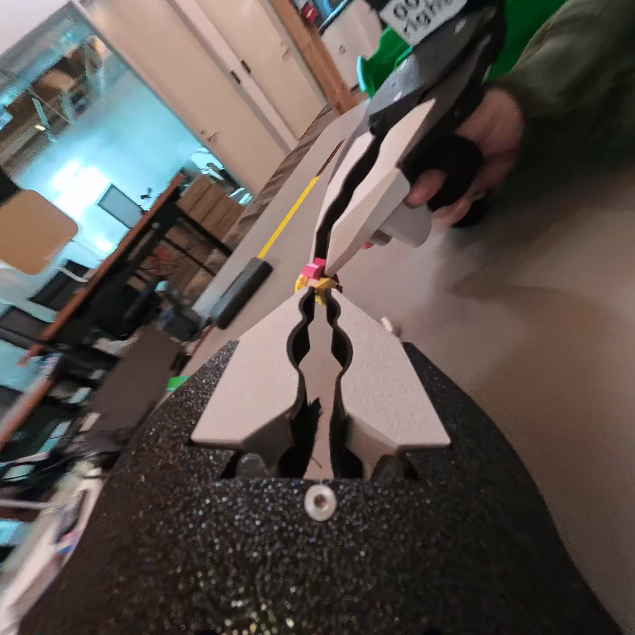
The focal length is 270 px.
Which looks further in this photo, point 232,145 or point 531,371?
point 232,145

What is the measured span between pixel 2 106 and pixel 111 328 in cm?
281.4

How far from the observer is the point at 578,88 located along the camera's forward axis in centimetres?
15.5

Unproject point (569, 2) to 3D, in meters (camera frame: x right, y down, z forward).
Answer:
(0.145, -0.182, 0.154)

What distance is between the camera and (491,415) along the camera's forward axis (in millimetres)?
142

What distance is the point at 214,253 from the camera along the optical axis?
3.824 meters

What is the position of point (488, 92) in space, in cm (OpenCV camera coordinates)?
(10.0, -13.2, 15.6)

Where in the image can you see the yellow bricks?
(323, 287)

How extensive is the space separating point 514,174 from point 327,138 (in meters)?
0.579

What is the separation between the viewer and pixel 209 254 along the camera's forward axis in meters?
3.934

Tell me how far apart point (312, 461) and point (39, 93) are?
4441mm

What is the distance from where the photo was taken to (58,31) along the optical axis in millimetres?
2635

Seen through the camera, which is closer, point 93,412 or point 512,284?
point 512,284

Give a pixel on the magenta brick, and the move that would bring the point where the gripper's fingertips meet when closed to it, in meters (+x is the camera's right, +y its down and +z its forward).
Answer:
(314, 268), offset (-0.002, -0.013, 0.001)

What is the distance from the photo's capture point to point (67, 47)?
2731 millimetres

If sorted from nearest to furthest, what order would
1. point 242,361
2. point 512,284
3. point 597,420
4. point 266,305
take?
point 242,361 → point 597,420 → point 512,284 → point 266,305

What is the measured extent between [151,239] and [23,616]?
4.971 feet

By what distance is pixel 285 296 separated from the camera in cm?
35.9

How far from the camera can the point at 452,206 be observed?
0.193 metres
